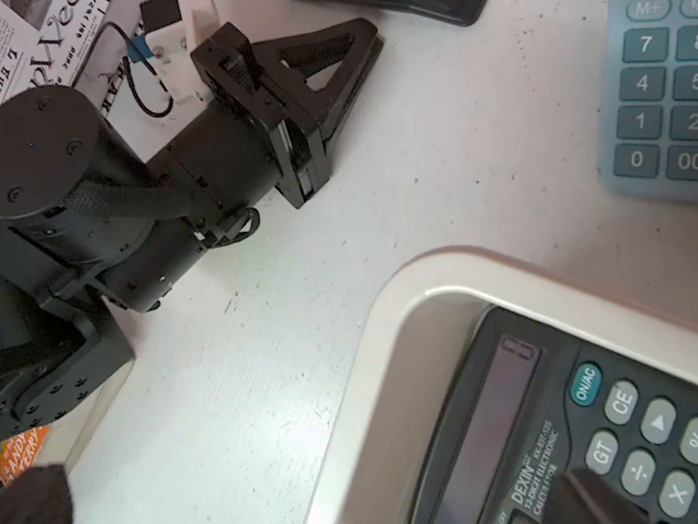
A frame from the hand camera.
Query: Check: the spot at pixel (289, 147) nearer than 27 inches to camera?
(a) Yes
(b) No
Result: a
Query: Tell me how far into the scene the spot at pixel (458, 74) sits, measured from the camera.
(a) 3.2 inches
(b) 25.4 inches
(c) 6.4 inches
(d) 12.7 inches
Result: d
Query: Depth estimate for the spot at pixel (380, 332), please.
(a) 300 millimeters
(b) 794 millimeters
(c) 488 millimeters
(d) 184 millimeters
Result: d
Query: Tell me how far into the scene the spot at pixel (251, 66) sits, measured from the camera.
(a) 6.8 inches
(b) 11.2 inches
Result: b
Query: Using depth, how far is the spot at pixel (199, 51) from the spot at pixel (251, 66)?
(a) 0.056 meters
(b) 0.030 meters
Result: b
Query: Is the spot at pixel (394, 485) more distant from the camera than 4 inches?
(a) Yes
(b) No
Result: a
